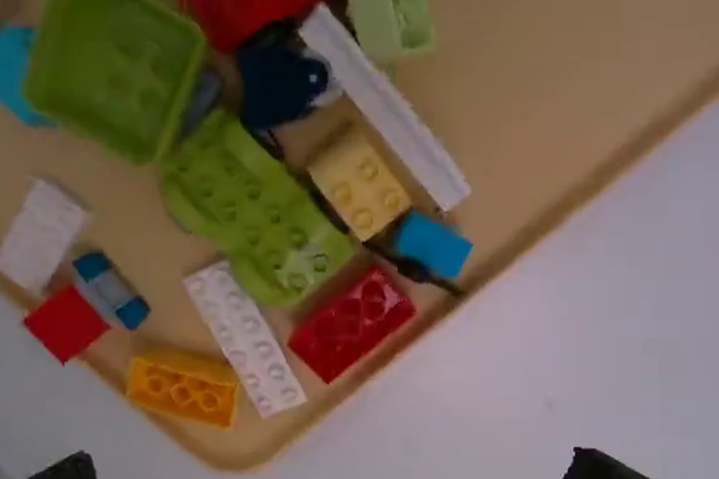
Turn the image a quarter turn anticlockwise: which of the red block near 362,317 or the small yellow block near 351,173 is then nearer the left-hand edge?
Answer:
the small yellow block
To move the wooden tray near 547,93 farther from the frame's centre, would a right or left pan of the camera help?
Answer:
left
